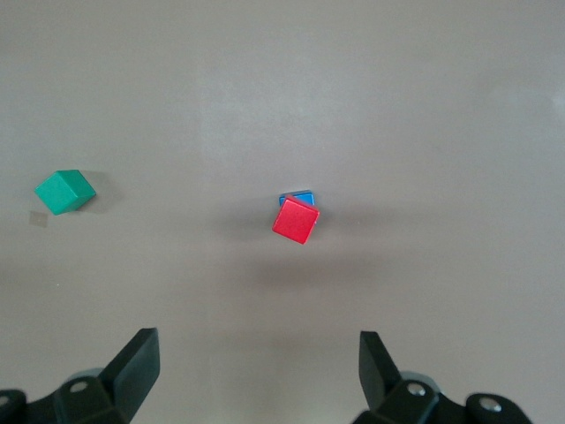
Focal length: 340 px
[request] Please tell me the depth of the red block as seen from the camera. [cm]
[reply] 45.1
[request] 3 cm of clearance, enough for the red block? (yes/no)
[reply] No.
